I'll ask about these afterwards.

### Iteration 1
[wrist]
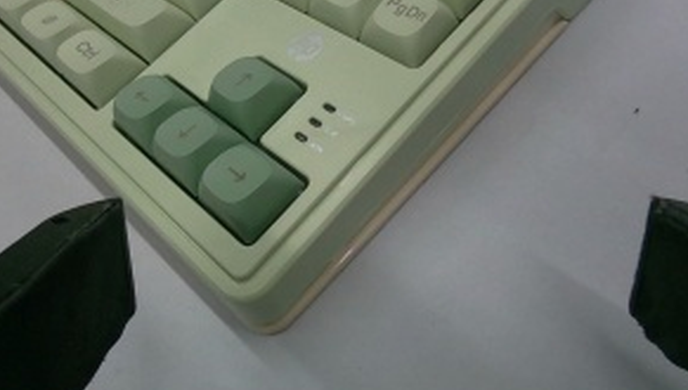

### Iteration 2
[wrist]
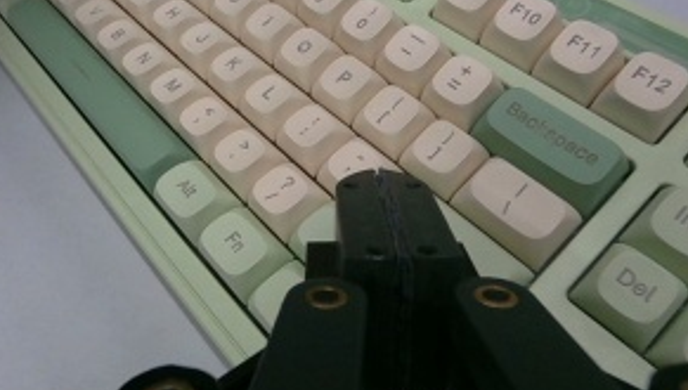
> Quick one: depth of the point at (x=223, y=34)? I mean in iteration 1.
roughly 141 mm
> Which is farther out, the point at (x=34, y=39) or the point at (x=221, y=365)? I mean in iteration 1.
the point at (x=34, y=39)
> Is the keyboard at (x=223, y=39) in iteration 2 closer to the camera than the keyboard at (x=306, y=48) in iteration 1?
no
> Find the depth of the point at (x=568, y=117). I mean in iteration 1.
roughly 140 mm
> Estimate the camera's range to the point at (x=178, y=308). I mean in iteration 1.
roughly 129 mm
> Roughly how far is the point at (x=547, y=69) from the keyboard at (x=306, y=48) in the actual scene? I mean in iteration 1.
roughly 71 mm
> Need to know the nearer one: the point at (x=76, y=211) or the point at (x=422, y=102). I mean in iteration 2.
the point at (x=422, y=102)
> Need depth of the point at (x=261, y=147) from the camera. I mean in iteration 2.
roughly 148 mm
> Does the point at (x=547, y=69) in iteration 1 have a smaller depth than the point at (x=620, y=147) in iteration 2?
no
